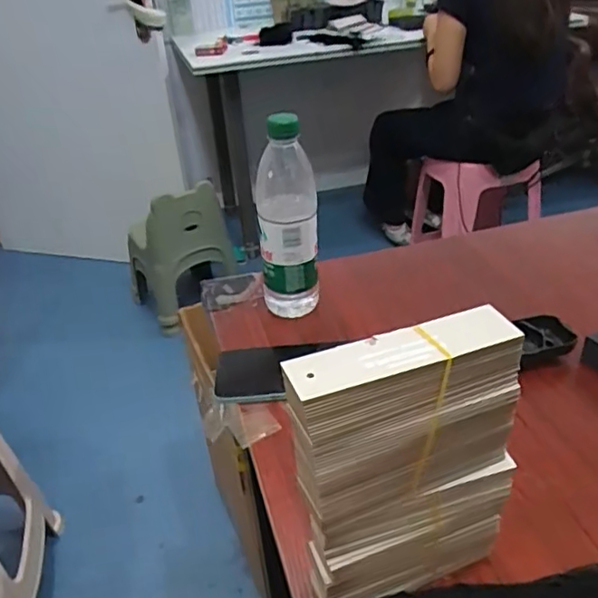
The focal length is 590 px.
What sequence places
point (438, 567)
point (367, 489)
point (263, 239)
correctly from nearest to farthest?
point (367, 489)
point (438, 567)
point (263, 239)

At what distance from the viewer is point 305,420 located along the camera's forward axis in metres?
0.287

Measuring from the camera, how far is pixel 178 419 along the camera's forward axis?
1.519 metres

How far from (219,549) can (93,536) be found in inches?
12.26

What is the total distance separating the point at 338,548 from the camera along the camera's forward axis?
13.88 inches

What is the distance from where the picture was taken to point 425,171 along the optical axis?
190.8cm

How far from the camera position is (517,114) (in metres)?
1.690

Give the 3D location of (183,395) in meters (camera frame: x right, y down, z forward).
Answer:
(-0.312, 0.260, 1.580)

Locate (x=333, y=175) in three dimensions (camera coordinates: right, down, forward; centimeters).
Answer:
(16.3, -57.8, 273.6)

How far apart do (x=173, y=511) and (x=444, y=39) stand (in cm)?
134.9

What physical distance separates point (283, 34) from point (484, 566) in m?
2.055

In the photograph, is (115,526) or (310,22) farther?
(310,22)

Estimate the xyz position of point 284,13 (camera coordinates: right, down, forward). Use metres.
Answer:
(-0.052, -0.994, 2.038)

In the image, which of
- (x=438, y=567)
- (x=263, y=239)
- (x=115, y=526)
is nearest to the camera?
(x=438, y=567)

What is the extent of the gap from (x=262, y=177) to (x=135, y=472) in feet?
3.476

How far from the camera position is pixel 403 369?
295mm

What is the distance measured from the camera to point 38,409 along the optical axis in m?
1.664

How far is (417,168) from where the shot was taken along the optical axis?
77.05 inches

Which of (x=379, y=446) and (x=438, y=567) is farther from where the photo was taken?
(x=438, y=567)

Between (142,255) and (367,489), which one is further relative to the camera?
(142,255)

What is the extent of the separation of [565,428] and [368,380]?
33.1 centimetres

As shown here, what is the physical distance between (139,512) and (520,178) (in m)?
1.390

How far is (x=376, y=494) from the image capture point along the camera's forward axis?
0.333 meters
